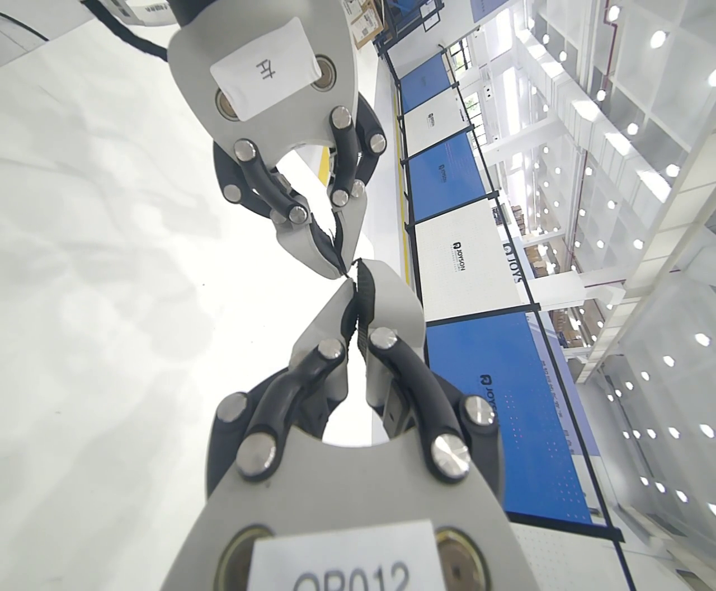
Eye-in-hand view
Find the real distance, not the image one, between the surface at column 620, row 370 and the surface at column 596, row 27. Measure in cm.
around 711cm
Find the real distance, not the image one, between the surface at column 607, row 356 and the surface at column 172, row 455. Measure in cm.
around 876cm
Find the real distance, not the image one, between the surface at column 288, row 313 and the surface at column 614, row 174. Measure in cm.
around 602cm
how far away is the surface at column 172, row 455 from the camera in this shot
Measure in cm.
around 22cm
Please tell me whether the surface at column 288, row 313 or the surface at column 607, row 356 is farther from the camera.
the surface at column 607, row 356
